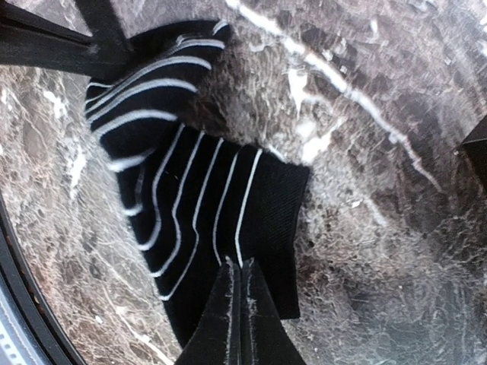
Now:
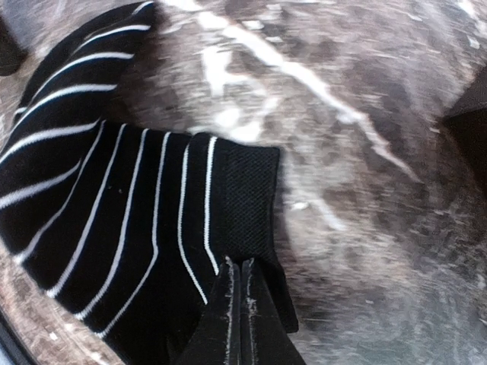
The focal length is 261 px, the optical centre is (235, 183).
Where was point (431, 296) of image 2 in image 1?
[447, 287]
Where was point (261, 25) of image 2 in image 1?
[331, 56]
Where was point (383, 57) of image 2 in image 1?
[421, 93]
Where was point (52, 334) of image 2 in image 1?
[99, 317]
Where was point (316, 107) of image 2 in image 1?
[371, 128]
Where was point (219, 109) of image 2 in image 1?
[298, 122]
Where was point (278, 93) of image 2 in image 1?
[343, 114]
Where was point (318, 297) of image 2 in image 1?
[362, 280]
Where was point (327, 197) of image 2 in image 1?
[375, 198]
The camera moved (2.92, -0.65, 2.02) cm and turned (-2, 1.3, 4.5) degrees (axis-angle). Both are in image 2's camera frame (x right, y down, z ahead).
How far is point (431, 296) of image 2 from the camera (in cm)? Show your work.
In image 1: (447, 287)
Lens distortion: too large to triangulate
Depth ≈ 8.5 cm
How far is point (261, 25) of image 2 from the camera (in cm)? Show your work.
In image 1: (331, 56)
Lens distortion: too large to triangulate
Depth ≈ 8.7 cm
